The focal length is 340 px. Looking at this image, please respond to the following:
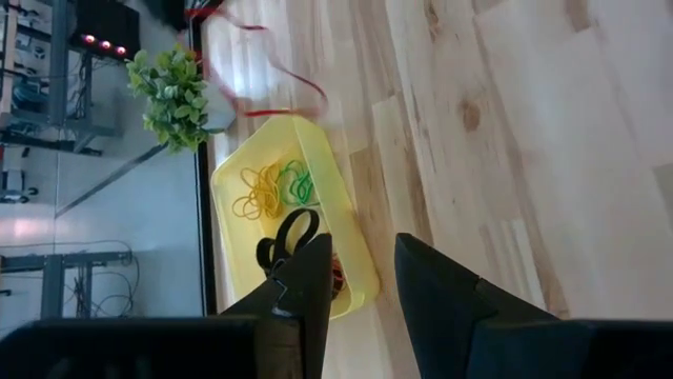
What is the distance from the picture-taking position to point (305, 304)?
0.063 m

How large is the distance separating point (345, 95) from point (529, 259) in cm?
28.7

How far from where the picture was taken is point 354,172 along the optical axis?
42.8cm

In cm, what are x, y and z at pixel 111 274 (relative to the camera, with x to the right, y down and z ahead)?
(-197.0, 70.8, 292.7)

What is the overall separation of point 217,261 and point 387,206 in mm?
350

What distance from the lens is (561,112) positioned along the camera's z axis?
0.959 feet

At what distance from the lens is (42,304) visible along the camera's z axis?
2.419 m

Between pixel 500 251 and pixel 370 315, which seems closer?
pixel 500 251

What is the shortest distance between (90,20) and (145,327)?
3934 millimetres

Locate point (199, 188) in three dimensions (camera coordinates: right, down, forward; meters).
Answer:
(-0.255, -0.007, 0.619)

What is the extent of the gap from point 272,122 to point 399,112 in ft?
0.523

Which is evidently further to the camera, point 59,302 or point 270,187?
point 59,302

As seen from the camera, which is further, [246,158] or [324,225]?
[246,158]

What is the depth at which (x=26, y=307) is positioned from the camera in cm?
250.4

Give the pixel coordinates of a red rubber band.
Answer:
[263,79]

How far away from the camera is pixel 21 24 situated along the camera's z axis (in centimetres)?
293.9

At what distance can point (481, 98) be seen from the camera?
13.26 inches

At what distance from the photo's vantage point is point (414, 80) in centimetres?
38.5
